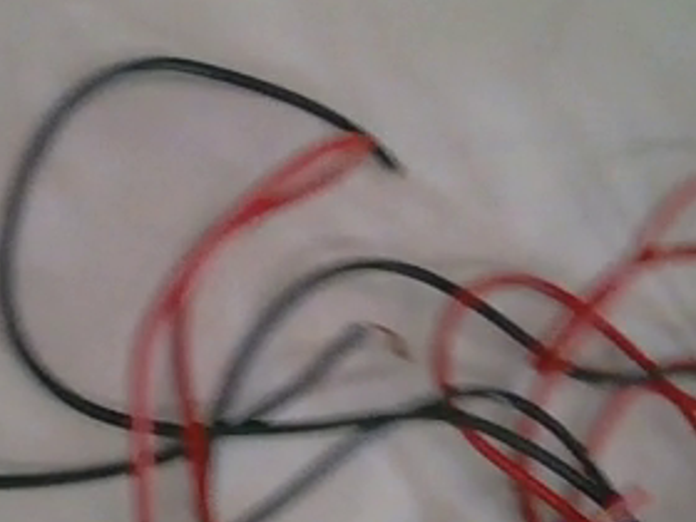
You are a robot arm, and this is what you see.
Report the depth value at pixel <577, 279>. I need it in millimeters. 276 millimeters.
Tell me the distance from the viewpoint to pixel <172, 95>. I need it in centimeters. 24 centimeters.
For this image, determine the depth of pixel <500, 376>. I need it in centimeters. 26 centimeters.
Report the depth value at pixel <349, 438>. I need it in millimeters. 240 millimeters.
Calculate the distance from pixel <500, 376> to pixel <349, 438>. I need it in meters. 0.05 meters.
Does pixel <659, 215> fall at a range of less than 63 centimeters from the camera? Yes.
